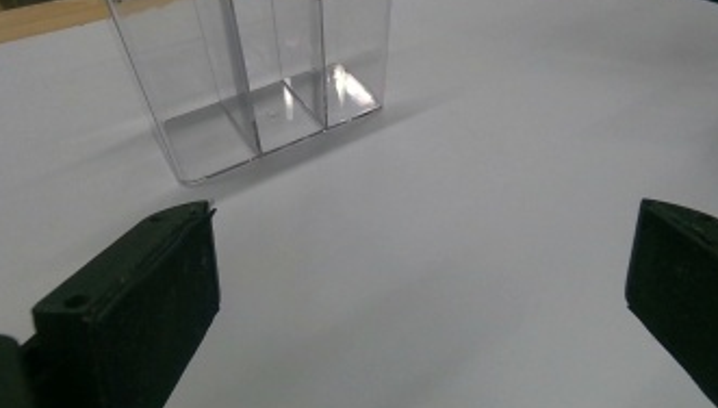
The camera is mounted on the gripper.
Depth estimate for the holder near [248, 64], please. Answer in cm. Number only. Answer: 21.3
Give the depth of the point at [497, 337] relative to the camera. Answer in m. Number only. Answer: 0.193
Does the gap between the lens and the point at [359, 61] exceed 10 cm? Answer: yes
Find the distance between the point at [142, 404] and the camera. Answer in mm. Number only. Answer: 70
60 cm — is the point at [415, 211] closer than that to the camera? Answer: yes
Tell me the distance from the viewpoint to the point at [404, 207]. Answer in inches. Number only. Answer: 9.4
